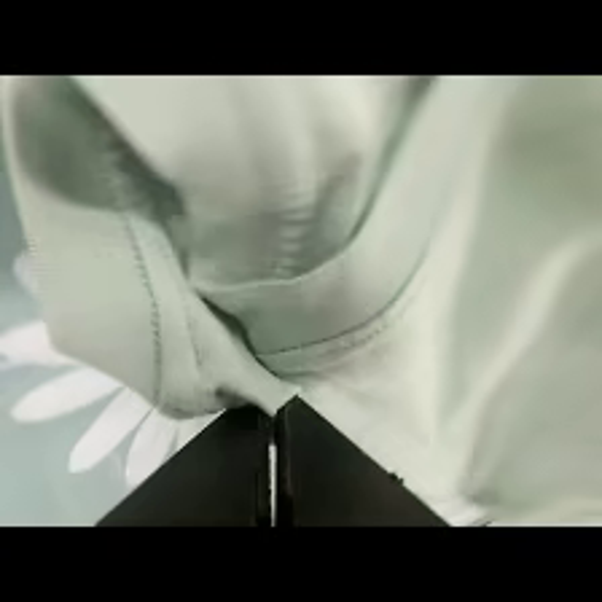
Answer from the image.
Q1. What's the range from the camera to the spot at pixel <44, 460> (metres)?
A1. 0.190

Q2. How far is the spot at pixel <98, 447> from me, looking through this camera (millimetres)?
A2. 196

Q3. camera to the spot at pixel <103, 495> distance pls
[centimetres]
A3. 20.5

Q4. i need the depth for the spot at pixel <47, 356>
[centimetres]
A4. 17.2

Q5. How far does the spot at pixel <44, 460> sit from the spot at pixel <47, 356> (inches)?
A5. 1.5

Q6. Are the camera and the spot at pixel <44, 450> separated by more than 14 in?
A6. No

